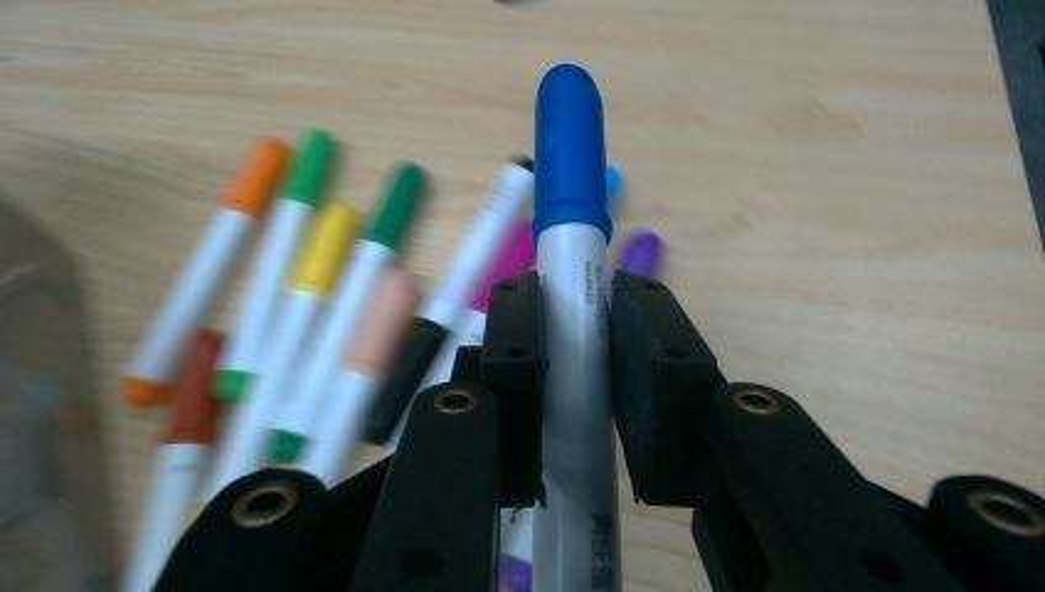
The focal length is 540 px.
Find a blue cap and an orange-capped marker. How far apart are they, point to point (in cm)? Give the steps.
Blue cap: pixel (570, 141), depth: about 12.1 cm
Orange-capped marker: pixel (205, 277), depth: about 22.7 cm
Difference in the image plane: about 14.8 cm
Depth difference = 22.7 - 12.1 = 10.6 cm
Distance = sqrt(difference in the image plane^2 + depth difference^2) = sqrt(14.8^2 + 10.6^2) = 18.2 cm
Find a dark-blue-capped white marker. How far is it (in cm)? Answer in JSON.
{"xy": [575, 524], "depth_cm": 8.2}
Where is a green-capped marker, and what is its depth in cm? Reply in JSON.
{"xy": [309, 176], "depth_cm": 24.7}
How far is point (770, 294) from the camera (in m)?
0.205
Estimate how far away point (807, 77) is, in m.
0.260
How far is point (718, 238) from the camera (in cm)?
22.1
